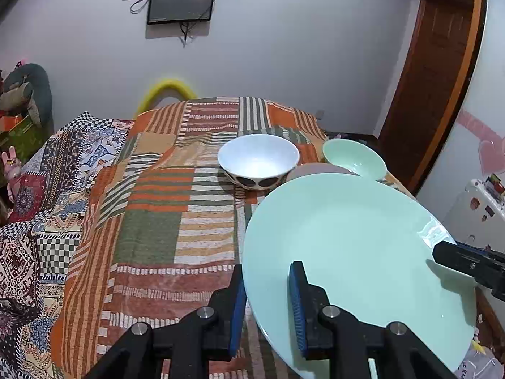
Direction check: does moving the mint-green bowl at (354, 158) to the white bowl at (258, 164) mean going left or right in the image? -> Left
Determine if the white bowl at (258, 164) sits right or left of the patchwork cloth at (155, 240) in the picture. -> Right
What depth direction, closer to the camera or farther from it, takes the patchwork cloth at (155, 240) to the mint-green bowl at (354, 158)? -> Farther
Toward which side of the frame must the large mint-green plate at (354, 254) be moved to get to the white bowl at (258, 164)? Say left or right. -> Left
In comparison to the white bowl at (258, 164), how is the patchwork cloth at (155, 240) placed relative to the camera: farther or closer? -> Closer
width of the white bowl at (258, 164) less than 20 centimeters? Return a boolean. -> True
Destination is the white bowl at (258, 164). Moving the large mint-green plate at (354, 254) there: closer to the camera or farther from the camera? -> Farther
